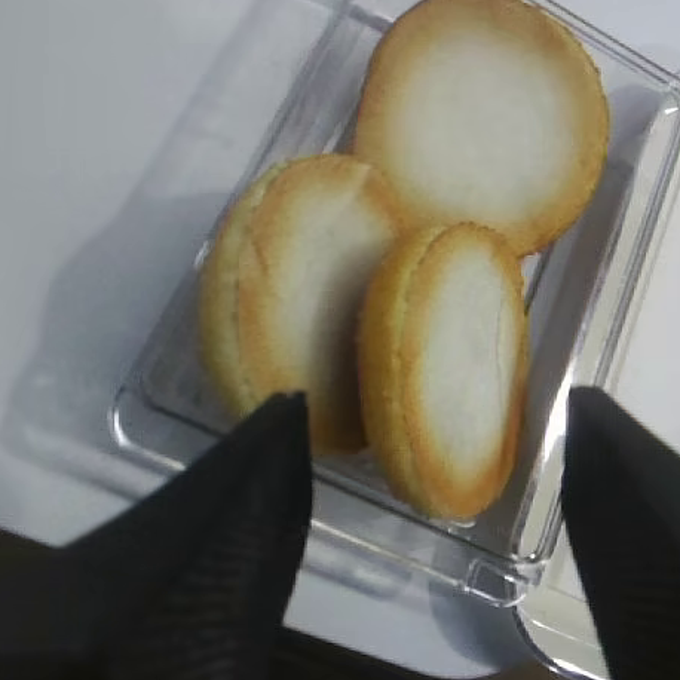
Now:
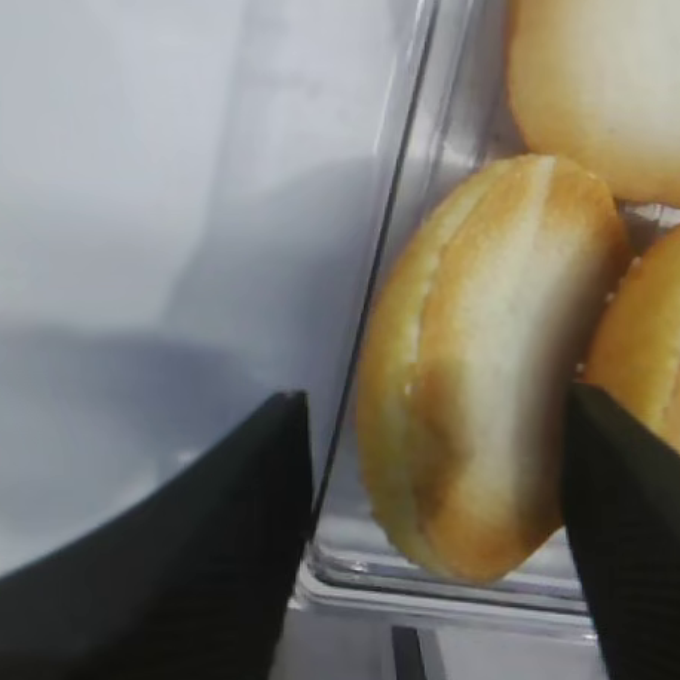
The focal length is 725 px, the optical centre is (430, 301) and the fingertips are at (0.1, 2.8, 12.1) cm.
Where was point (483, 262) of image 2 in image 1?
[314, 194]
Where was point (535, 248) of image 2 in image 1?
[350, 209]
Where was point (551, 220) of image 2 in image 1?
[364, 200]
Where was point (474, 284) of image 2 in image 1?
[305, 201]
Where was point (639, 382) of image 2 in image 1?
[390, 279]
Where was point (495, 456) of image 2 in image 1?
[296, 320]
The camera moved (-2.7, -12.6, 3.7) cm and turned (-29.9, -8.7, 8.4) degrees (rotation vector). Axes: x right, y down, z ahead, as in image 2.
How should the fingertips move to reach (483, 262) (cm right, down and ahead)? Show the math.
Same point in image 1: (314, 194)
Lens distortion: small
With the camera's turn undone = (314, 194) rotated by (29.9, 8.7, -8.4) degrees = (362, -248)
Disparity in y = -248 − 262 = -510 px
Pixels from centre = -248 − 301 = -549 px
Depth = (focal length × move down − pixels from centre × move ahead) ÷ disparity = (725 × (-12.6) − (-549) × 3.7) ÷ (-510) = (-9135 − (-2031.3)) ÷ (-510) = -7103.7 ÷ (-510) = 13.9 cm
Right of the camera = (x − centre x) × depth ÷ focal length = (483 − 430) × 13.9 ÷ 725 = 1.0 cm
Down from the camera = (y − centre y) × depth ÷ focal length = (262 − 301) × 13.9 ÷ 725 = -0.7 cm
From the fingertips = (right, down, depth) − fingertips = (1.0, -0.7, 13.9) − (0.1, 2.8, 12.1) = (0.9, -3.5, 1.8) cm
Would the fingertips close on that exact spot? no
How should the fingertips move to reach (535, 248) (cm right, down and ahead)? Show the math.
Same point in image 1: (350, 209)
Lens distortion: small
With the camera's turn undone = (350, 209) rotated by (29.9, 8.7, -8.4) degrees = (409, -236)
Disparity in y = -236 − 248 = -484 px
Pixels from centre = -236 − 301 = -537 px
Depth = (focal length × move down − pixels from centre × move ahead) ÷ disparity = (725 × (-12.6) − (-537) × 3.7) ÷ (-484) = (-9135 − (-1986.9)) ÷ (-484) = -7148.1 ÷ (-484) = 14.8 cm
Right of the camera = (x − centre x) × depth ÷ focal length = (535 − 430) × 14.8 ÷ 725 = 2.1 cm
Down from the camera = (y − centre y) × depth ÷ focal length = (248 − 301) × 14.8 ÷ 725 = -1.1 cm
From the fingertips = (right, down, depth) − fingertips = (2.1, -1.1, 14.8) − (0.1, 2.8, 12.1) = (2.0, -3.9, 2.7) cm
Would the fingertips close on that exact spot? no
